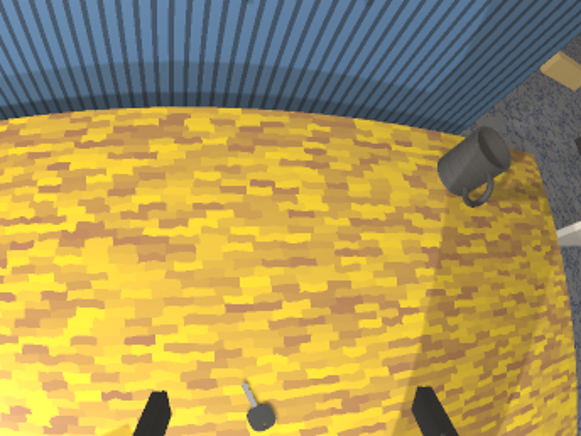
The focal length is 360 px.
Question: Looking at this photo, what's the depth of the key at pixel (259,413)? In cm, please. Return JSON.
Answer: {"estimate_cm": 32.1}

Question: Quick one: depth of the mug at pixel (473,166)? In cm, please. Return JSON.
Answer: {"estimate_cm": 43.2}

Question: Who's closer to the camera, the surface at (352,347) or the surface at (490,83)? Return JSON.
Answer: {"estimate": "surface at (352,347)"}

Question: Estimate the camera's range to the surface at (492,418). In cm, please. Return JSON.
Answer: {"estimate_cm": 38.9}

